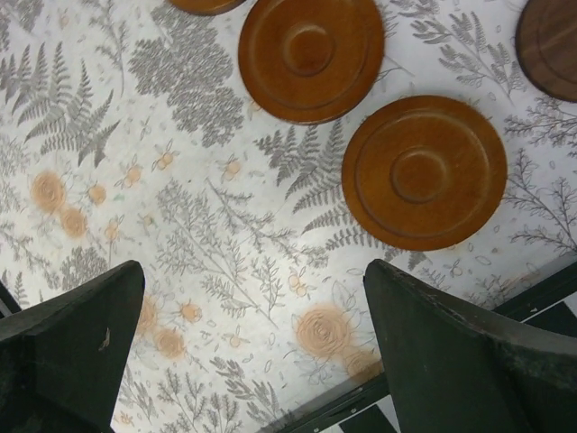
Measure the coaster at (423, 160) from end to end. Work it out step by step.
Physical size ≈ 10.7 cm
Endpoints: (343, 173), (506, 173)
Apparent size = 506 − 343 = 163 px
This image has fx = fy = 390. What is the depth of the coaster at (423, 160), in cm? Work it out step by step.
Distance = focal length × physical size ÷ apparent size = 390 × 10.7 ÷ 163 = 25.6 cm
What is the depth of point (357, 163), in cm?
28.6
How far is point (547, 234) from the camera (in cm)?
26.6
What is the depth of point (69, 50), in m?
0.357
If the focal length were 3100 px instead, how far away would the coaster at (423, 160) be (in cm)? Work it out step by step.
Distance = focal length × physical size ÷ apparent size = 3100 × 10.7 ÷ 163 = 203.5 cm
